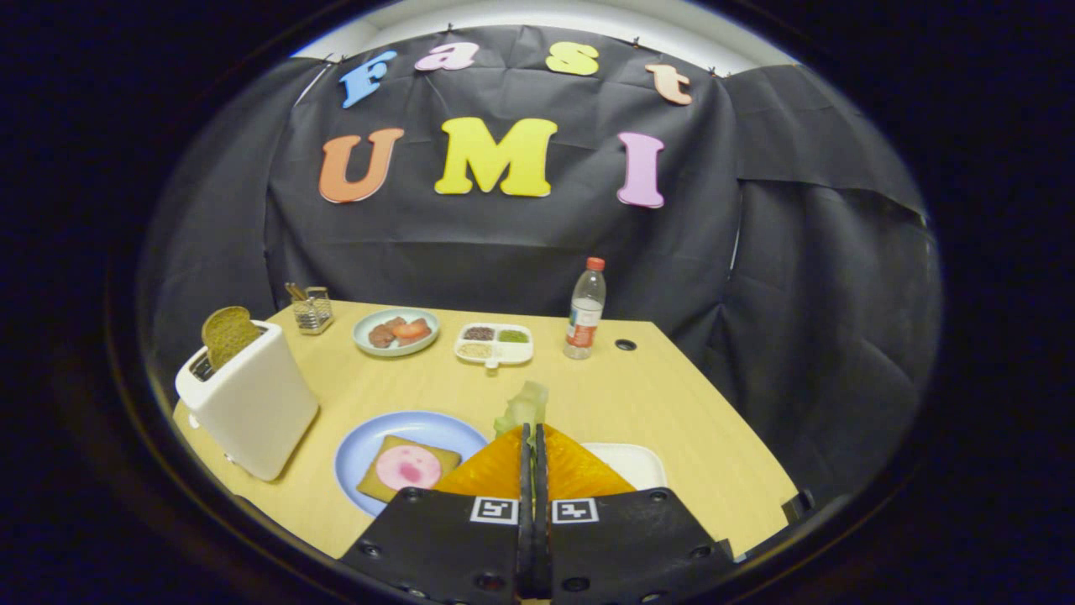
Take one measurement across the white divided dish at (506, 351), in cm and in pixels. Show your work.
Real span ≈ 16.7 cm
Opposite edges: (455, 343), (533, 348)
Apparent span = √((533 - 455)² + (348 - 343)²) = 78 px
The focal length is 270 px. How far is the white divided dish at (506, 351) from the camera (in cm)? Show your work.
Depth = focal length × real span / apparent span = 270 × 16.7 / 78 = 57.8 cm
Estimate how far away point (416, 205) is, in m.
0.71
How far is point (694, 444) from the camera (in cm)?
32.8
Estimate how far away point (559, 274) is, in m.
0.86
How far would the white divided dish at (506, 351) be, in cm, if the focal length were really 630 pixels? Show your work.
Depth = focal length × real span / apparent span = 630 × 16.7 / 78 = 134.9 cm
